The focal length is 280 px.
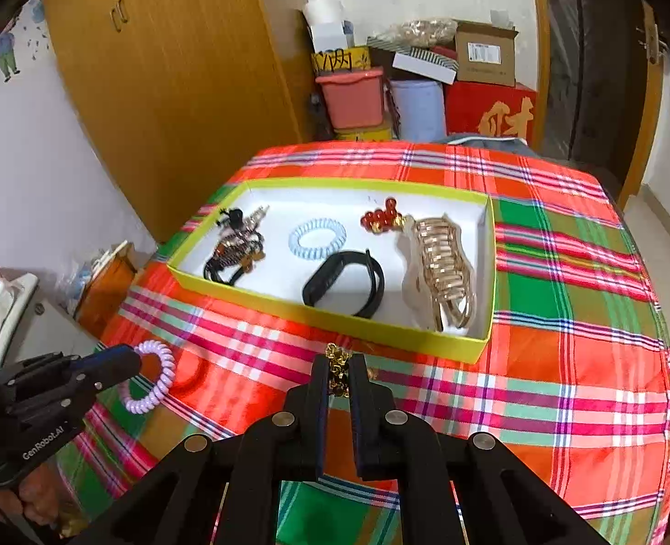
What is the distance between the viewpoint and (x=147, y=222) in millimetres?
1028

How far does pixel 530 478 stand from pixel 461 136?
40.16 inches

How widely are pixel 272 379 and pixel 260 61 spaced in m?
0.719

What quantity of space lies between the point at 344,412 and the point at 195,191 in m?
0.959

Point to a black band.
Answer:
(345,283)

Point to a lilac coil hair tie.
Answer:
(154, 379)

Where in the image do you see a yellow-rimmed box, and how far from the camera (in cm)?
(338,321), 18.1 cm

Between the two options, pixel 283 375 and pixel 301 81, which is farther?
pixel 301 81

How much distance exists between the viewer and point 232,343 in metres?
0.210

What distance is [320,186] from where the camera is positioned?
29.6 centimetres

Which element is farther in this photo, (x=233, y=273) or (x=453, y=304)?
(x=233, y=273)

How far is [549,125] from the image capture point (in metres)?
1.117

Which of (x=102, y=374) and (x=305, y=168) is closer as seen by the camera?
(x=102, y=374)

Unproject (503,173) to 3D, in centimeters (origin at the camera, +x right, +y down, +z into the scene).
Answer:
(21.4, -13.0, 30.0)

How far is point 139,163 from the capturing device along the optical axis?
30.98 inches

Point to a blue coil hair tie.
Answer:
[317, 239]

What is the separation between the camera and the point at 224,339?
214 mm

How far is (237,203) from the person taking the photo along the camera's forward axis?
0.322 m

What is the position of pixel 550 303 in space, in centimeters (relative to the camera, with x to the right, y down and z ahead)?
(17.1, 2.1, 17.6)

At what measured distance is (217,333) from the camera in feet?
0.720

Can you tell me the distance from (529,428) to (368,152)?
376mm
